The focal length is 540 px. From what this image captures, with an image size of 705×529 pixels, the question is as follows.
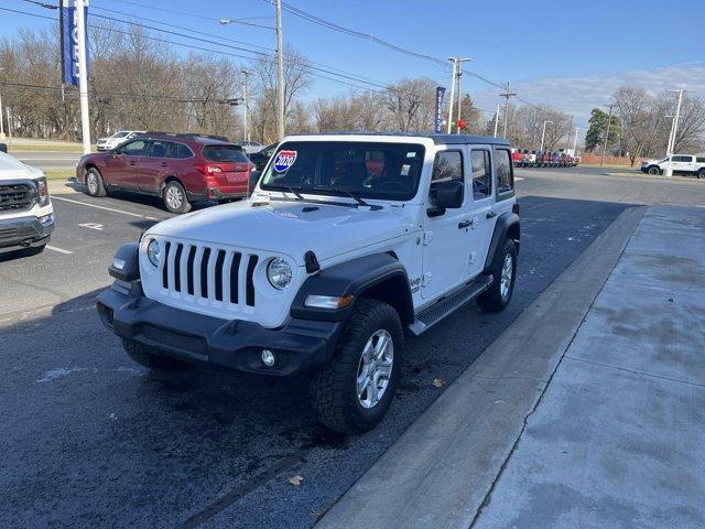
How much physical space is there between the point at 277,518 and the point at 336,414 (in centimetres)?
70

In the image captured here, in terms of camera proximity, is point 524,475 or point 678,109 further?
point 678,109

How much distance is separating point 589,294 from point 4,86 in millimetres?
67793

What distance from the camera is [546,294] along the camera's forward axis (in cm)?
696

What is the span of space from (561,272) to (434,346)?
4.16 metres

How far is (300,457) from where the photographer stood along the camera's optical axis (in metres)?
3.21

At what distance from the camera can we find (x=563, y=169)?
62.5 m

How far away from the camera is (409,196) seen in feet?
13.6

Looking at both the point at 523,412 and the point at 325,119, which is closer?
the point at 523,412

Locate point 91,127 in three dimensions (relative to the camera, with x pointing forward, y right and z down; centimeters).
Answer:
(6194, -2992, -1575)

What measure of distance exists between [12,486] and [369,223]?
8.22ft

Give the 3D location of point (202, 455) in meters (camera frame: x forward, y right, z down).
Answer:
(3.19, -0.89, 1.13)

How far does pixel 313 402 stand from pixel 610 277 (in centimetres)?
600

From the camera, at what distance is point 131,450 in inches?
126

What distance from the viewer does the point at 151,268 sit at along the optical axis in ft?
11.5

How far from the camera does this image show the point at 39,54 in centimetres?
6128

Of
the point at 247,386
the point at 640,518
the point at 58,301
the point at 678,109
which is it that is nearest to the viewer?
the point at 640,518

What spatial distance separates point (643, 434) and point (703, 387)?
114 centimetres

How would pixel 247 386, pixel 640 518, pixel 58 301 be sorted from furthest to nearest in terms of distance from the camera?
pixel 58 301 → pixel 247 386 → pixel 640 518

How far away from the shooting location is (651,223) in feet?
45.8

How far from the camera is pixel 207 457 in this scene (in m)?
3.17

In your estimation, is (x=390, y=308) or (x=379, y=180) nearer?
(x=390, y=308)

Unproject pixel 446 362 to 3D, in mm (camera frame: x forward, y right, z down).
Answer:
(4727, 825, 854)
